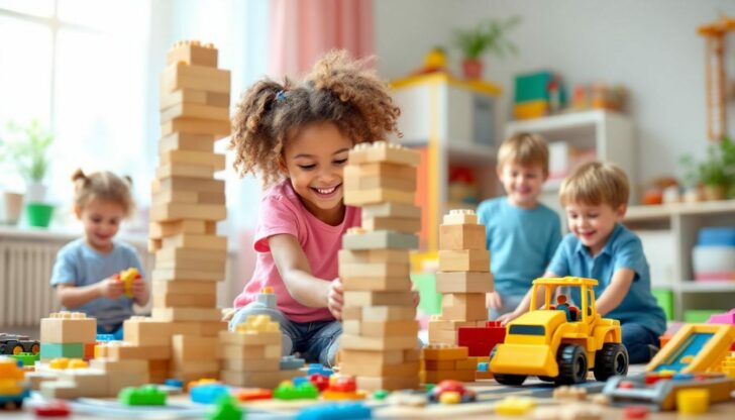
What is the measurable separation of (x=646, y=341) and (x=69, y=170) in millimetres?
2874

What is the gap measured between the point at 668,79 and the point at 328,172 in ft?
11.2

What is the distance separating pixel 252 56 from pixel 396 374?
3378 mm

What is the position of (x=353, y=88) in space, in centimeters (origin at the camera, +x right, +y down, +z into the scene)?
(-3, -30, 208)

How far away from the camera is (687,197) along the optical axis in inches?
172

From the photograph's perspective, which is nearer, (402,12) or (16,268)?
(16,268)

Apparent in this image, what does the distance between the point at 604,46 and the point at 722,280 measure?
170 centimetres

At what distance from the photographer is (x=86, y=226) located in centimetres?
312

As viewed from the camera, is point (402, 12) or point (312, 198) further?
point (402, 12)

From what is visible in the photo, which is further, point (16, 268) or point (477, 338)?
point (16, 268)

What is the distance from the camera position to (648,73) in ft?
16.2

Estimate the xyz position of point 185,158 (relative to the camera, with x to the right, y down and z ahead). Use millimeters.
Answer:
(-320, -91, 1502)

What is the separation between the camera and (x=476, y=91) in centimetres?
511

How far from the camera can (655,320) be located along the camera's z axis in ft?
8.45

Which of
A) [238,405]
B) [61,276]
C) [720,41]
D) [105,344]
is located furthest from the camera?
[720,41]

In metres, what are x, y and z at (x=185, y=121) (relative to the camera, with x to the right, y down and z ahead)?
(-0.32, -0.16, 1.51)

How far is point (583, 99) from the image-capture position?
4945 millimetres

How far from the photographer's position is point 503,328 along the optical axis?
1944mm

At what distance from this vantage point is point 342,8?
4.91 metres

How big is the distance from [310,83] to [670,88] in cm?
330

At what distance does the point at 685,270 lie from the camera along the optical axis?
4.33 meters

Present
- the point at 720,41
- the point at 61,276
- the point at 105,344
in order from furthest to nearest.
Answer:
the point at 720,41 → the point at 61,276 → the point at 105,344

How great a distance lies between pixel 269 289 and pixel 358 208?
1.54 feet
